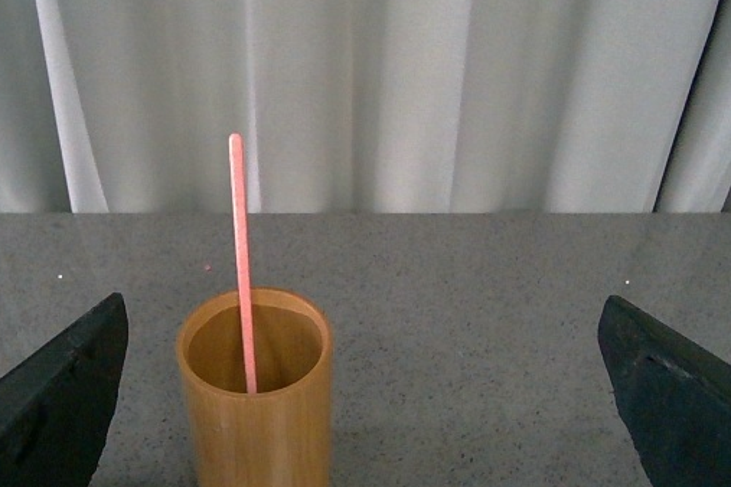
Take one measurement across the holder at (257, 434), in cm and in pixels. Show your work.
Real size ≈ 7.3 cm
Opposite edges: (186, 404), (329, 404)
Apparent size = 329 − 186 = 143 px
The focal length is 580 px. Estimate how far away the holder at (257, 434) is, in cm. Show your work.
Depth = focal length × real size / apparent size = 580 × 7.3 / 143 = 29.6 cm
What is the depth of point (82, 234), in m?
0.615
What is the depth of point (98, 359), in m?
0.086
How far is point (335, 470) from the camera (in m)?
0.374
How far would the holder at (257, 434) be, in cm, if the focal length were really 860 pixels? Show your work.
Depth = focal length × real size / apparent size = 860 × 7.3 / 143 = 43.9 cm
